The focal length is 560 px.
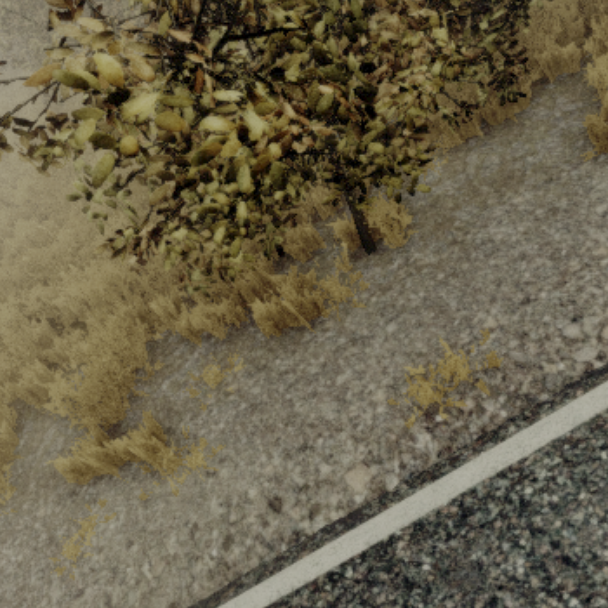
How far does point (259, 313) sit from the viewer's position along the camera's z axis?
16.3ft

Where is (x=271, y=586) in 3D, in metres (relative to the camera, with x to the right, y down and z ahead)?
(-0.19, 1.75, 3.27)

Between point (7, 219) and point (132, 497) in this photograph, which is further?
point (7, 219)

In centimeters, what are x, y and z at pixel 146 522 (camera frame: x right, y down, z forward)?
(-122, 172, 426)

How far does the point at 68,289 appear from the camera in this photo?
23.2 ft

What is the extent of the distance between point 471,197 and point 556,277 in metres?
1.37

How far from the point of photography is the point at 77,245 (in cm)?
804

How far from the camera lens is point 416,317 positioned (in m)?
4.49

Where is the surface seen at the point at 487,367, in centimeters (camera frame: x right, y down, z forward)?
(132, 47, 386)

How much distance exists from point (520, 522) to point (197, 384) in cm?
314

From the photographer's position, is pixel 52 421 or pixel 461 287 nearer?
pixel 461 287

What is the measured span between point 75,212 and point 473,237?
638 cm

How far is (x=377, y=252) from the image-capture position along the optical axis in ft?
17.3

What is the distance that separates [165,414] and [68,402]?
955 millimetres

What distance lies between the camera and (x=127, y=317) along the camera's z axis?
6.01 meters

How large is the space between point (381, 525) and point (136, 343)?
317 centimetres

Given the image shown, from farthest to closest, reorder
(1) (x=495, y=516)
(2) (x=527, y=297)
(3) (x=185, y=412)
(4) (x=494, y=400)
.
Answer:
(3) (x=185, y=412) → (2) (x=527, y=297) → (4) (x=494, y=400) → (1) (x=495, y=516)

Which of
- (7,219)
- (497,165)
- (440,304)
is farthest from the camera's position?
(7,219)

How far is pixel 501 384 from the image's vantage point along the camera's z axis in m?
3.69

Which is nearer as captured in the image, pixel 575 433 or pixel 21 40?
pixel 575 433

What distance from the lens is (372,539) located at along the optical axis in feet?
10.5

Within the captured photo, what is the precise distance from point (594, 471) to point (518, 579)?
0.74 metres

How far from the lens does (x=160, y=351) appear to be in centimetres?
569
